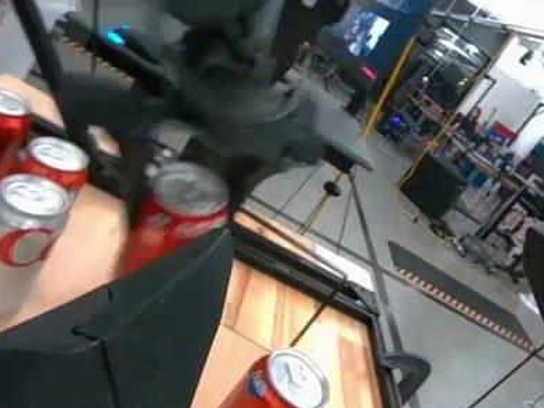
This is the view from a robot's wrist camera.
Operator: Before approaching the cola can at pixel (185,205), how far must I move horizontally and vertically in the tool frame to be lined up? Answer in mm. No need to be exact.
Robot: left: 120 / down: 82
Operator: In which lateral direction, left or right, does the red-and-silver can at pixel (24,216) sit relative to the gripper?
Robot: left
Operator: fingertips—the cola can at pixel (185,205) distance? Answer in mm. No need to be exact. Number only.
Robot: 241
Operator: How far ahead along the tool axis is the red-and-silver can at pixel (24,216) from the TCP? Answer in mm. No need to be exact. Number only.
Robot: 237
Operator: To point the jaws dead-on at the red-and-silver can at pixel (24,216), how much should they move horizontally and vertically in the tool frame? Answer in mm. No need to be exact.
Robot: left: 273 / down: 115
